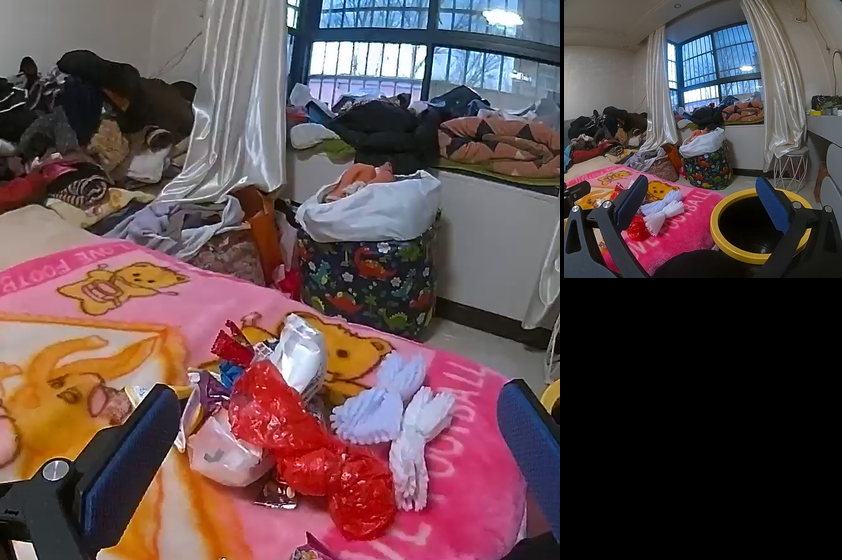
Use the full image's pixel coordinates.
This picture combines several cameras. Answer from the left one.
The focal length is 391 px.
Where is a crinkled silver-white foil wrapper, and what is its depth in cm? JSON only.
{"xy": [300, 356], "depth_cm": 33.2}
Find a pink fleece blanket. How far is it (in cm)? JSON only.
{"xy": [18, 362], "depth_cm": 35.1}
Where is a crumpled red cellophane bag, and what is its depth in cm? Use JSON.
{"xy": [316, 444], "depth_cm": 25.3}
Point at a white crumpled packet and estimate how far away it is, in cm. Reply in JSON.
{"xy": [227, 454], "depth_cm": 24.1}
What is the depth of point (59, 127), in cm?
123.8
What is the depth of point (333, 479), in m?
0.237
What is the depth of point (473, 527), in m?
0.255
